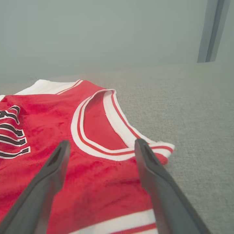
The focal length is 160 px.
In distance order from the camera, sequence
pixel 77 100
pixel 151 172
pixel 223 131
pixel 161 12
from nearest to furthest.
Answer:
pixel 151 172 < pixel 223 131 < pixel 77 100 < pixel 161 12

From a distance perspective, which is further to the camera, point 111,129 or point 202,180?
point 111,129

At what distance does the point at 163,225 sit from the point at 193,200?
78 millimetres

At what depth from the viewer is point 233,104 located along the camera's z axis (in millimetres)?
214

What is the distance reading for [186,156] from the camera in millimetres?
157

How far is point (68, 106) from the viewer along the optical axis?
9.02 inches

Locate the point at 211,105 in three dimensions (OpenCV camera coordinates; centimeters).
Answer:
(11.9, -1.4, 21.7)

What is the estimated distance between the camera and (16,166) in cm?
14.1

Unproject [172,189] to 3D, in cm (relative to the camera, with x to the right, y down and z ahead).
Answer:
(2.4, 3.1, 6.9)

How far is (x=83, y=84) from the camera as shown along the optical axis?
0.920ft

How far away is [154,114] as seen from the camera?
0.211 metres

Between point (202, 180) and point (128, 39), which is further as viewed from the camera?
point (128, 39)

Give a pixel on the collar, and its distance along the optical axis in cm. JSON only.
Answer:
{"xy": [100, 146], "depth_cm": 16.5}

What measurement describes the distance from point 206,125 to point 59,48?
1.963 ft

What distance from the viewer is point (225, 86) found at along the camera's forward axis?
25.1cm

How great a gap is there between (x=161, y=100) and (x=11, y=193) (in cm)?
20.8

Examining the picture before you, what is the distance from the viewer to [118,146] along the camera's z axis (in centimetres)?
16.6

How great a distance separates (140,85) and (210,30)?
0.449 metres
